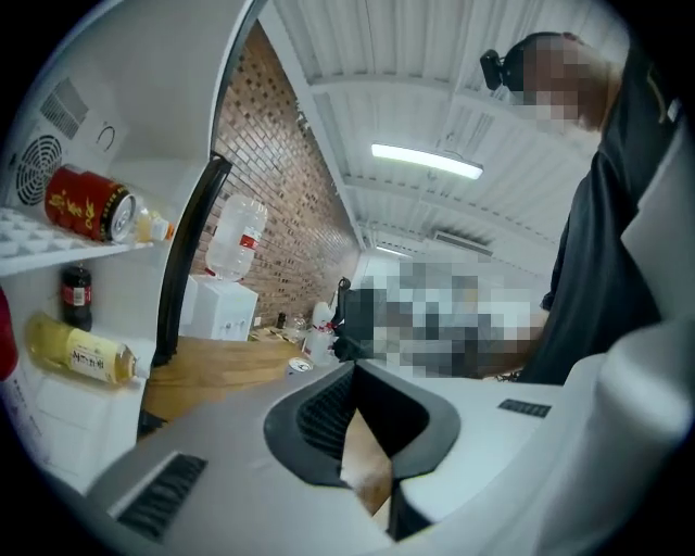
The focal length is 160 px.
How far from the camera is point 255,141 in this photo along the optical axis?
92.2 centimetres

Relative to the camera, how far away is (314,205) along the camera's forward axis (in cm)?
205.5

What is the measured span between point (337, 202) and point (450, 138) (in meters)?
1.910

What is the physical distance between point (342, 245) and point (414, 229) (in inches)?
74.81

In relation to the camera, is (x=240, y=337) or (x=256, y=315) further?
(x=256, y=315)

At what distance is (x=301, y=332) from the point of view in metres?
1.983

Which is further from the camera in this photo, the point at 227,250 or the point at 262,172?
the point at 262,172

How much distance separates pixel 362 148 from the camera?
199.3 cm

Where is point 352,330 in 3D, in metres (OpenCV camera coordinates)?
(0.028, 0.561, 1.662)

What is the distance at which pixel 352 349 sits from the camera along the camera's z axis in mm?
1347

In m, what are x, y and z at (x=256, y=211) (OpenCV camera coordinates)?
(-0.501, -0.357, 0.781)

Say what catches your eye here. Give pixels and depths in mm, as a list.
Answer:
- can [300, 367]: 301 mm

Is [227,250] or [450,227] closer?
[227,250]

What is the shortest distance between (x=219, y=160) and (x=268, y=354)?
605 millimetres

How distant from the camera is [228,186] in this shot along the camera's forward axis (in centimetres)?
89.6

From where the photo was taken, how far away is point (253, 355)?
475mm

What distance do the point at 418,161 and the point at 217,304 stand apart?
209.7 centimetres

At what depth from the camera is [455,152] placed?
1477mm
